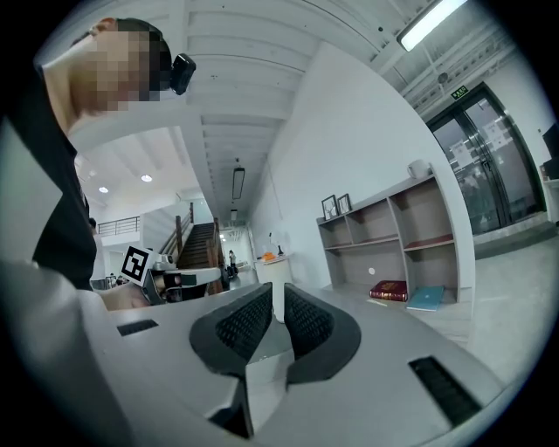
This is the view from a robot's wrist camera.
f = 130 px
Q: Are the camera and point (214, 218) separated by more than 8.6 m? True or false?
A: False.
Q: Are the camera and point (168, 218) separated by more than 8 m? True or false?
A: False.
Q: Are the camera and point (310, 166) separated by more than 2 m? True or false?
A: False.
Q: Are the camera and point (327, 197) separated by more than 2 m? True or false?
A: False.
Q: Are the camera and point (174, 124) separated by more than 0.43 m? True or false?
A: True.
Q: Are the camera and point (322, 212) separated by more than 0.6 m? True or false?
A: True.
